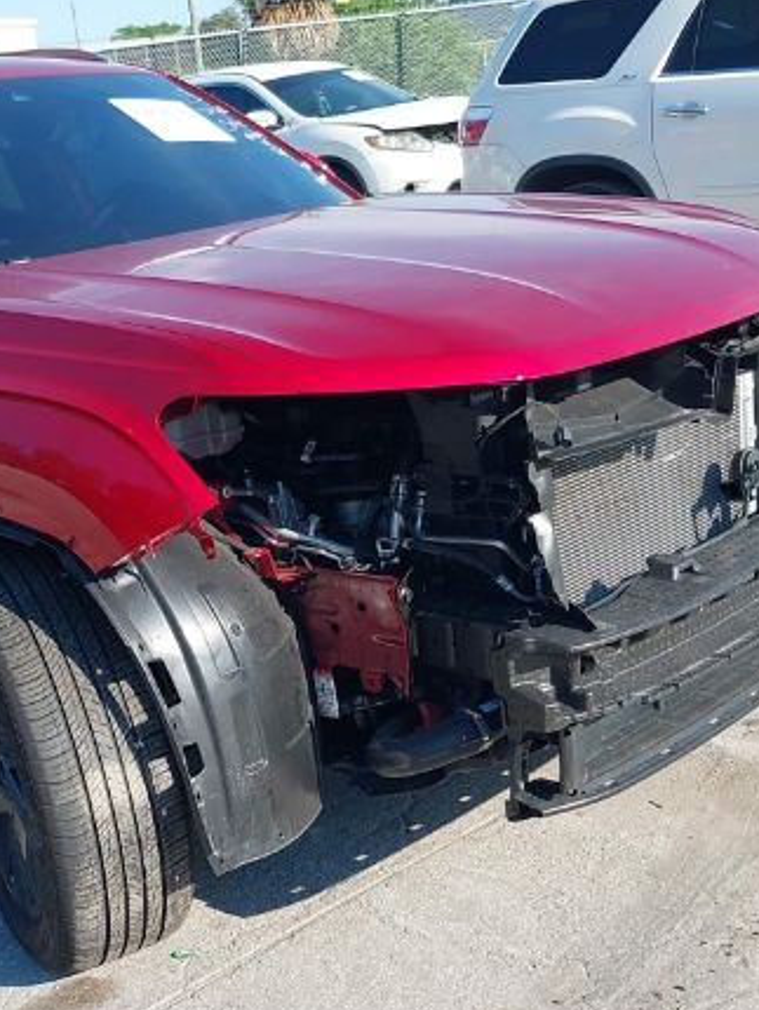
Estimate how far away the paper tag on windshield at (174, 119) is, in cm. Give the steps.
Opposite edges: (110, 104), (226, 113)
True span ≈ 32.0 cm
Span in the image = √((226 - 110)² + (113 - 104)²) = 116 px
Focal length ≈ 1720 px
Depth = focal length × true span / span in the image = 1720 × 32.0 / 116 = 474.5 cm
